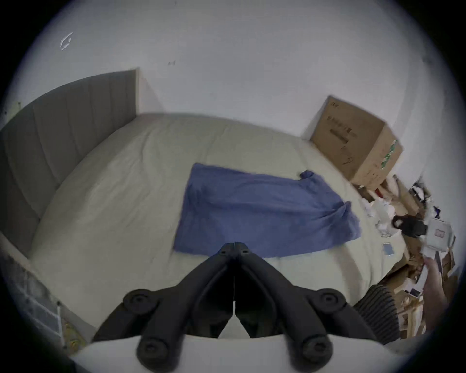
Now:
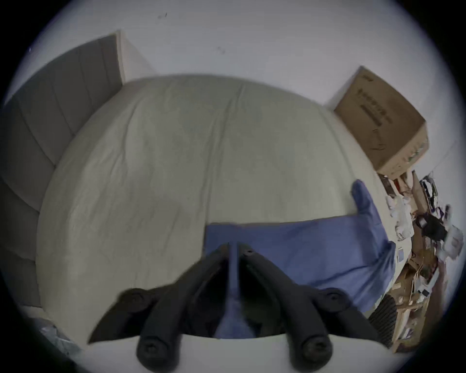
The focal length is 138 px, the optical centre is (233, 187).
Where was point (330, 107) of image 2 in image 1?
[306, 138]
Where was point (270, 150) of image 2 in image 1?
[238, 162]
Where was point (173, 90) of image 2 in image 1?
[177, 125]
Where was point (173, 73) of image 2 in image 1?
[177, 113]
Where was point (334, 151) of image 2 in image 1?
[297, 165]
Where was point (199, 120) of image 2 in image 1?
[194, 145]
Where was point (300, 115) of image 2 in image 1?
[270, 143]
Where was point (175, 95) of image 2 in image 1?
[178, 129]
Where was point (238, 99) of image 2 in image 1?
[222, 133]
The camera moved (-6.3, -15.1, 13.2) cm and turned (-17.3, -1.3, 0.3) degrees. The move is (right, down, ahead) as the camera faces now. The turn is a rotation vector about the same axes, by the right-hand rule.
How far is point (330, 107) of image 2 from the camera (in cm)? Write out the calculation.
Same point in image 1: (306, 138)
Lens distortion: too large to triangulate
Depth ≈ 77.8 cm
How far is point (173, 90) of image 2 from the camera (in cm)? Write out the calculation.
Same point in image 1: (177, 125)
Lens distortion: too large to triangulate
Depth ≈ 42.5 cm
